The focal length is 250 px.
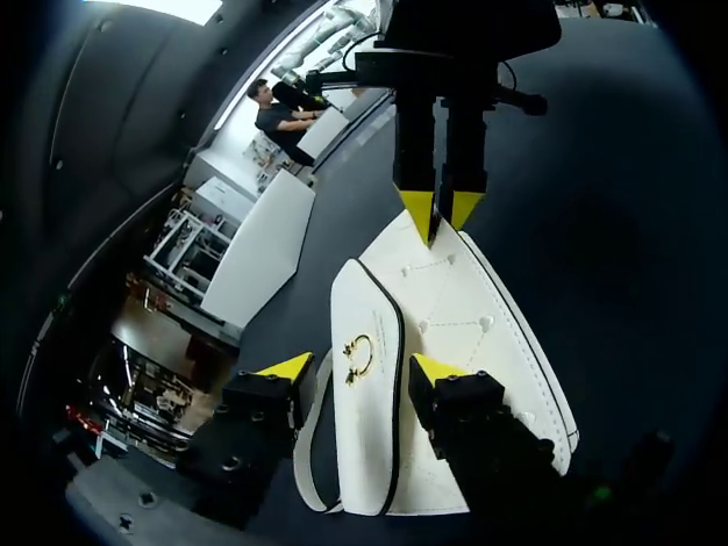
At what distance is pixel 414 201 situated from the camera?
14.9 cm

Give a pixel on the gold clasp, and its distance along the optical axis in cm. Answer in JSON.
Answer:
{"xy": [358, 359], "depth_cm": 15.6}

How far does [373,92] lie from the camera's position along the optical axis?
1.430m

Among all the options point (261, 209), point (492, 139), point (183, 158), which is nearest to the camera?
point (492, 139)

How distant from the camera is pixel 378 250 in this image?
0.684 ft

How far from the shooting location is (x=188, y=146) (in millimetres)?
3685

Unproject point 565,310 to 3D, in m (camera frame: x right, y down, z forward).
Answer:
(0.129, 0.024, 0.117)

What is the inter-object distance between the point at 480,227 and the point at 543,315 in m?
0.107

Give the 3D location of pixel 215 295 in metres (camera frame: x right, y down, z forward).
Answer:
(-0.381, 0.059, 0.550)

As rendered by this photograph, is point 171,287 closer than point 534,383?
No

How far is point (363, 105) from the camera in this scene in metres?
1.330

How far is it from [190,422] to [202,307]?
12.419 feet

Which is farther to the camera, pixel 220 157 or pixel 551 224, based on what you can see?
pixel 220 157

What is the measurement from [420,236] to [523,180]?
13.2cm

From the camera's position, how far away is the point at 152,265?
2286 mm

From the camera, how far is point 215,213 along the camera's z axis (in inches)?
158.74

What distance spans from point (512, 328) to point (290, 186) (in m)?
0.728

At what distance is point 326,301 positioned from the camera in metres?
0.355
